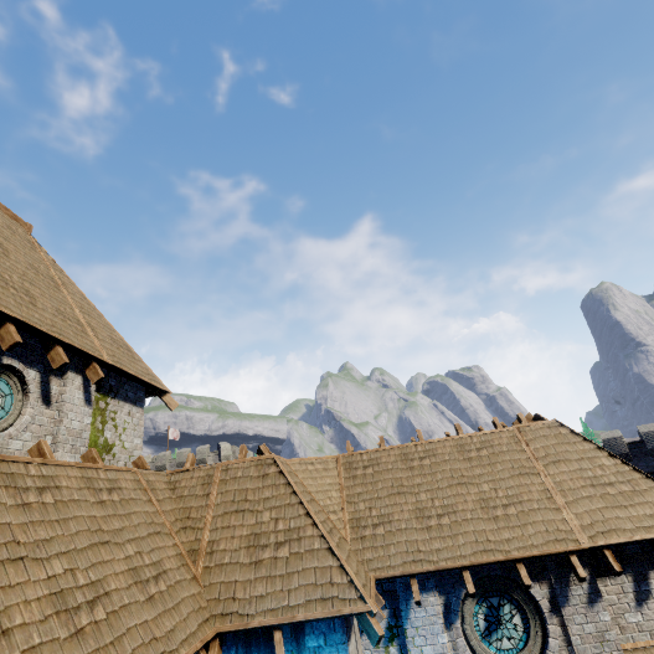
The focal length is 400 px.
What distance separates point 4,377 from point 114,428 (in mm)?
3808

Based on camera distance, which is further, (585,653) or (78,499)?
(585,653)

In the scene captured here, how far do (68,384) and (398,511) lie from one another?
30.9ft

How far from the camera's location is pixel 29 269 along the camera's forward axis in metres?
10.5

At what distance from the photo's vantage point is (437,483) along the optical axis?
12.3 m

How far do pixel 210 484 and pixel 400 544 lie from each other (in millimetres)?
5301

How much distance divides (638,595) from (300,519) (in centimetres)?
854

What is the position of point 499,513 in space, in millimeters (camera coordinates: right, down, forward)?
(4709, 5045, 11246)

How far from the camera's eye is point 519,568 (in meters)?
10.2

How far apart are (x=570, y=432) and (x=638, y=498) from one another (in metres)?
2.36

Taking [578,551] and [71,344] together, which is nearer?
[71,344]

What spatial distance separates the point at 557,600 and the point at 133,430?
1236 cm

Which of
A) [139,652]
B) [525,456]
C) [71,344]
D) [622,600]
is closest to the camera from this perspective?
[139,652]

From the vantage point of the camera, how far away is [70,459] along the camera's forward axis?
9.31 meters

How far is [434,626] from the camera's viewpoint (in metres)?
10.3

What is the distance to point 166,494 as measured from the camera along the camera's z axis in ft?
33.3

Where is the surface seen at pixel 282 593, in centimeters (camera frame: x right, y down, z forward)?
(-89, 526, 820)

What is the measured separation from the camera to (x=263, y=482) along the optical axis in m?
10.3

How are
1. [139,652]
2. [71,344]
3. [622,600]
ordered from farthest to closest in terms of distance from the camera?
[622,600] → [71,344] → [139,652]

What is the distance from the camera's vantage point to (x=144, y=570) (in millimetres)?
7311

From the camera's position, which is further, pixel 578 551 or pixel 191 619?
pixel 578 551

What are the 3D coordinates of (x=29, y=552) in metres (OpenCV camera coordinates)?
(-3.95, 2.98, 5.40)

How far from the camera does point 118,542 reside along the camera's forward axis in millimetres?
7202
